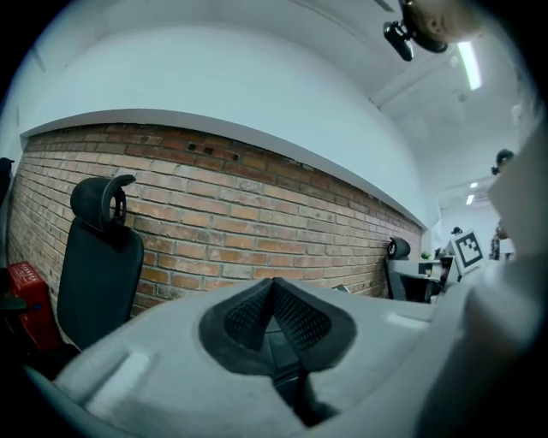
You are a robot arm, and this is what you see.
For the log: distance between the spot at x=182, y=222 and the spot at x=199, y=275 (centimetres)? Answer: 19.9 centimetres.
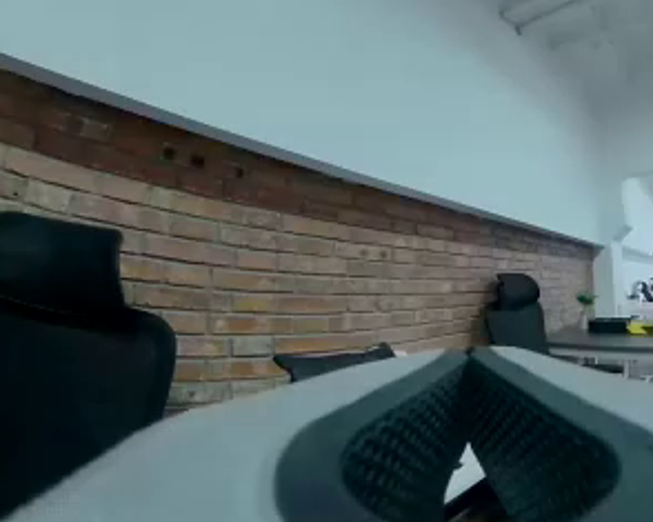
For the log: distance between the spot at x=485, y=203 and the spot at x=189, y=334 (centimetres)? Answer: 116.5 centimetres.
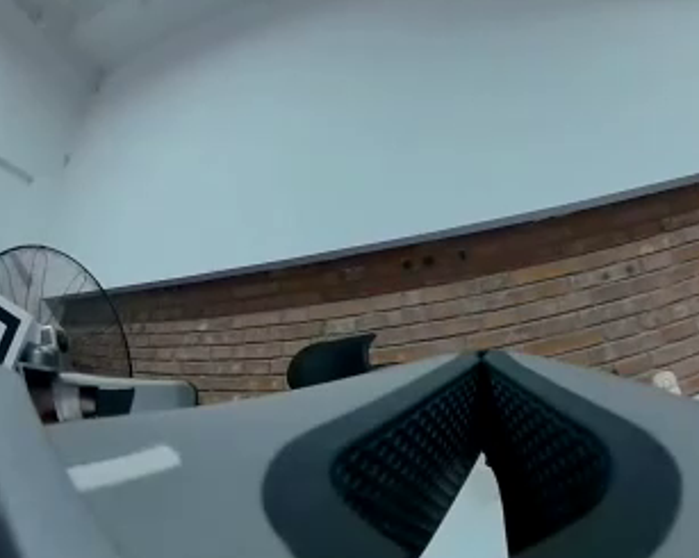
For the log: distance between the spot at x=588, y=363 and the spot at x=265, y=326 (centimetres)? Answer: 112.1 centimetres.
